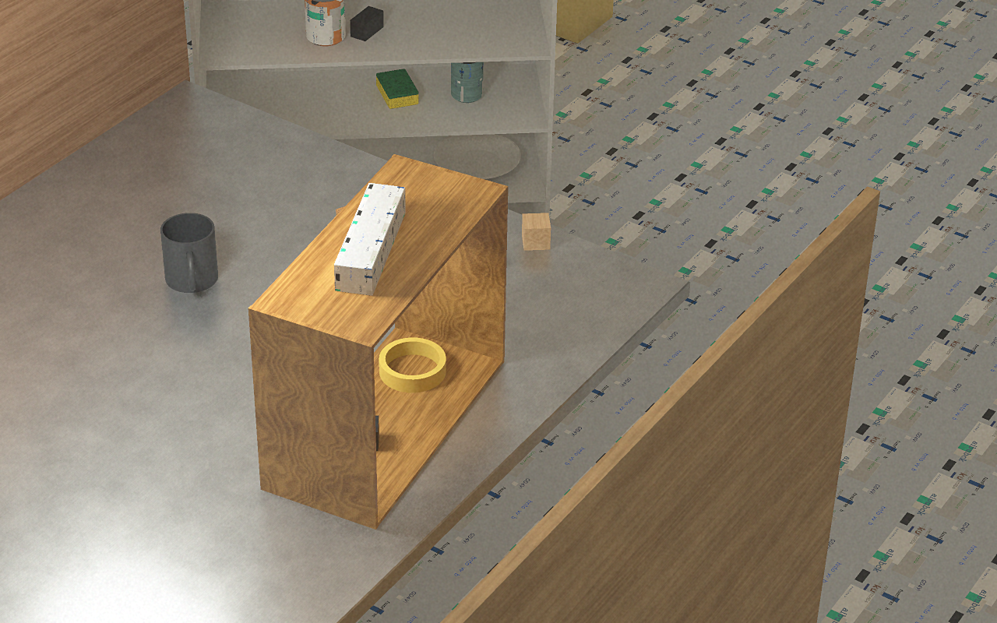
[request] Please identify which of the box at column 370, row 239 and the mug at column 189, row 252 is nearest the camera.
[reply] box
[request] Where along the depth axis is the block at column 536, row 231, counting from the camera? [m] Leave out the unit.
[reply] 3.30
[request] Work out how far the point at column 416, row 232 is from the camera's viewpoint. [m] Leave out the unit.
[reply] 2.83
[request] Report the depth value at the point at column 236, row 339. [m] Leave out the unit.
[reply] 3.14
[request] Guess how far the point at column 86, row 491 is from the lens. [m] Leave out the unit.
[reply] 2.88
